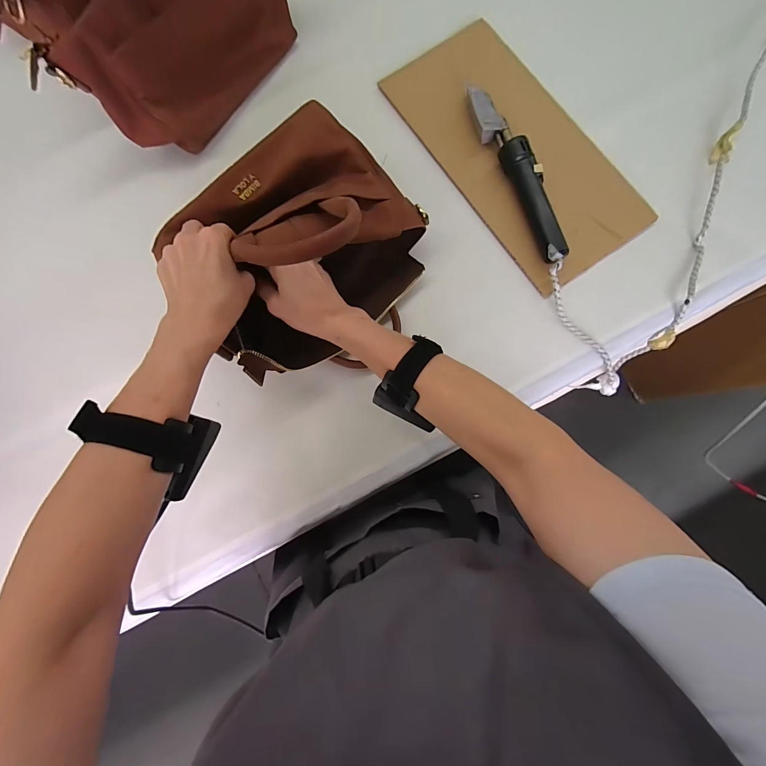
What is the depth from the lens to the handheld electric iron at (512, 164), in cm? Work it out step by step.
Edge pixels: (473, 86), (564, 258)
Real size across the line of sight: about 25.5 cm
Size in the image = sqrt((564 - 473)^2 + (258 - 86)^2) = 195 px
Focal length: about 350 px
Depth = focal length * real size / size in the image = 350 * 25.5 / 195 = 45.8 cm
